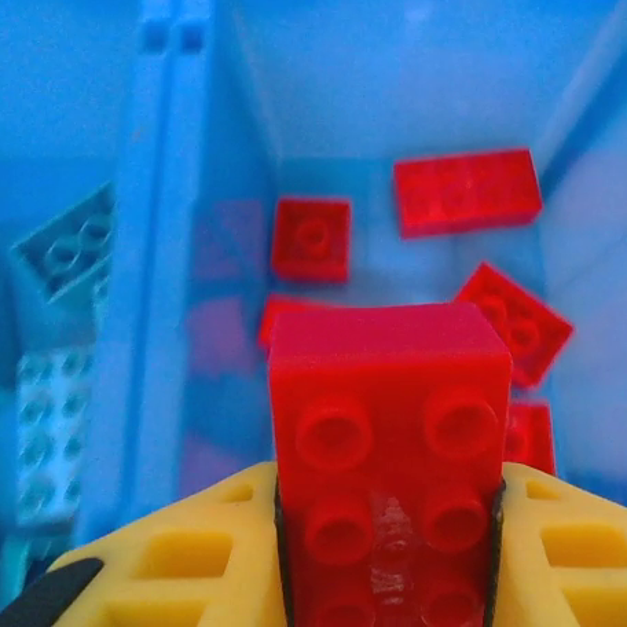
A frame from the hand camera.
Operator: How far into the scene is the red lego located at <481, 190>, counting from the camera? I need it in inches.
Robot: 9.5 in.
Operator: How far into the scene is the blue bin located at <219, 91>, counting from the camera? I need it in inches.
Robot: 6.3 in.
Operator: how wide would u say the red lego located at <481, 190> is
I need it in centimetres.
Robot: 3.4 cm.
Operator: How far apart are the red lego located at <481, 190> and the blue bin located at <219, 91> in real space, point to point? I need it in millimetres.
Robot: 124 mm.
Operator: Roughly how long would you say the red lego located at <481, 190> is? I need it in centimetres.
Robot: 6.3 cm.
